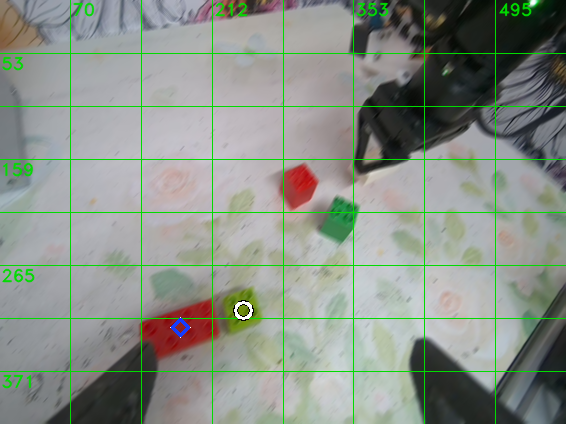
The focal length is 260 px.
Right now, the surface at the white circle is 16.2 centimeters from the gripper tips.
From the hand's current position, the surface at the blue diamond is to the left.
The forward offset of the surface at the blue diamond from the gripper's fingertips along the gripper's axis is 10.0 centimeters.
